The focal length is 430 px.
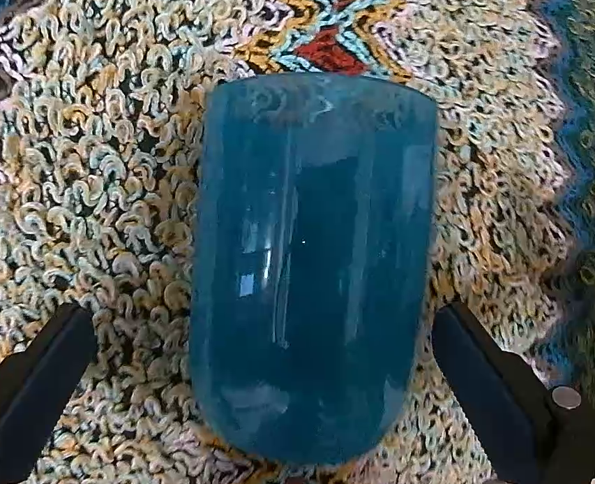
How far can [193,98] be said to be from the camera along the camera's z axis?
0.471ft

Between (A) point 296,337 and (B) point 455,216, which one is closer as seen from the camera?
(A) point 296,337

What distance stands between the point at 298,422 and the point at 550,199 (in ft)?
0.563

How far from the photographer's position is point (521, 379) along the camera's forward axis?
0.078 metres

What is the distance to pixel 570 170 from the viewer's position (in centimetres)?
20.0

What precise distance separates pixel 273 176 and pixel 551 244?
0.553 ft

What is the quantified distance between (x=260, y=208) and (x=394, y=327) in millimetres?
45

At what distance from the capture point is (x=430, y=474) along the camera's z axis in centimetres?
17.8

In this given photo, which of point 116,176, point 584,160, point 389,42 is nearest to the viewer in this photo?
point 116,176

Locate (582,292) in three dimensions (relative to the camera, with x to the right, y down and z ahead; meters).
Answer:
(0.163, 0.034, 0.206)

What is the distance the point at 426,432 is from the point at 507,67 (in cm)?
17.9

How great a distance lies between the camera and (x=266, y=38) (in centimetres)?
15.2

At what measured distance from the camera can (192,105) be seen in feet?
0.474

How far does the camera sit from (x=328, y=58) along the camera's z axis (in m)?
0.157

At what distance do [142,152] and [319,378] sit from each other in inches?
3.74

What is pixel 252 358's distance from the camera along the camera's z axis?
10.4 centimetres

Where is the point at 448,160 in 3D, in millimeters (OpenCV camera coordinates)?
(66, -33, 175)

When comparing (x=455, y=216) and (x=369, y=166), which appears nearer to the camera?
(x=369, y=166)

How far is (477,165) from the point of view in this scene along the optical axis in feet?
0.590

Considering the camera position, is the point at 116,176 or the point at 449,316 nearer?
the point at 449,316

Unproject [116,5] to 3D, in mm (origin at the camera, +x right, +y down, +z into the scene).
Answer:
(-68, -89, 135)

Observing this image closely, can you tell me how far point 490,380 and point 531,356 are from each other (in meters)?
0.141

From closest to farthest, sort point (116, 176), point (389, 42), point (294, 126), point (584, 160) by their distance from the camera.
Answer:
point (294, 126) → point (116, 176) → point (389, 42) → point (584, 160)
